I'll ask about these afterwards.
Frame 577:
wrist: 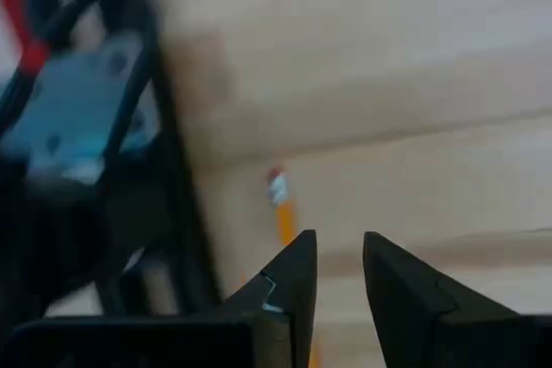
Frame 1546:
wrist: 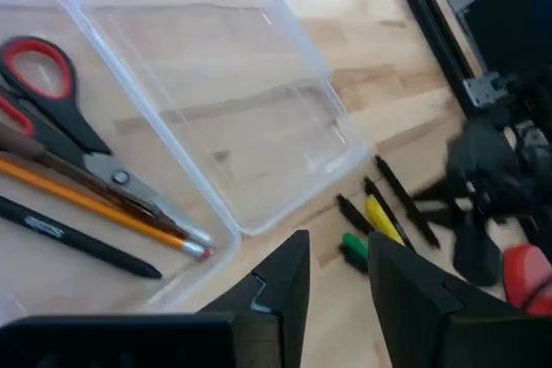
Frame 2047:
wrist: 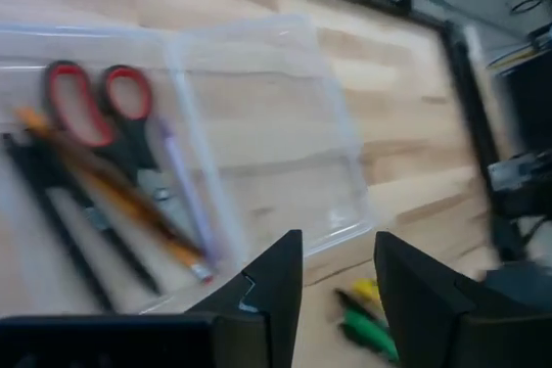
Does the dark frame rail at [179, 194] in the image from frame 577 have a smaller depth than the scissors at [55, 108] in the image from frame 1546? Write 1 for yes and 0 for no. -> 1
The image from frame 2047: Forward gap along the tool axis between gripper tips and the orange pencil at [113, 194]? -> 5.2 in
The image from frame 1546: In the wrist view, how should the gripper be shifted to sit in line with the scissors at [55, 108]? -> Left 6.9 in; up 1.2 in
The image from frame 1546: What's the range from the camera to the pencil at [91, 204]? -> 8.3 in
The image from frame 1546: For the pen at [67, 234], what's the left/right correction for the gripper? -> Left 6.1 in
